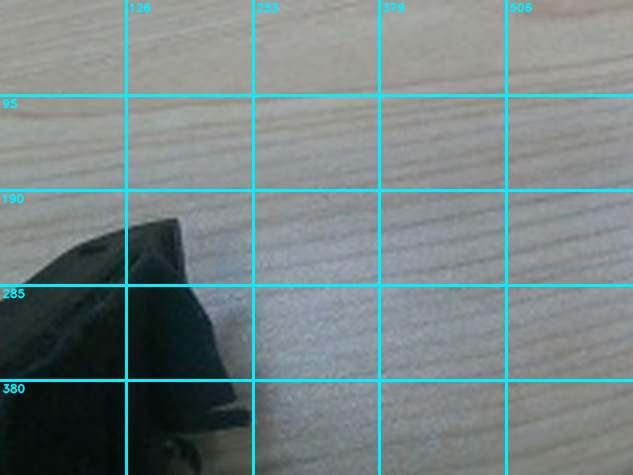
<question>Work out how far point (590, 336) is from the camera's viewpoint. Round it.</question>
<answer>Around 0.10 m.</answer>
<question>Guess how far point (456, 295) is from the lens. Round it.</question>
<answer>Around 0.10 m.</answer>
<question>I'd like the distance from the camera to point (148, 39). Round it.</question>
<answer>Around 0.13 m.</answer>
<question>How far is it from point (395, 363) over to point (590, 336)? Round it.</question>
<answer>Around 0.03 m.</answer>
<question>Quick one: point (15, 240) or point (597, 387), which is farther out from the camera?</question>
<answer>Point (15, 240).</answer>
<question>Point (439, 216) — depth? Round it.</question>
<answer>Around 0.11 m.</answer>
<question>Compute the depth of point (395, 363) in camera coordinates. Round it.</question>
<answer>Around 0.10 m.</answer>
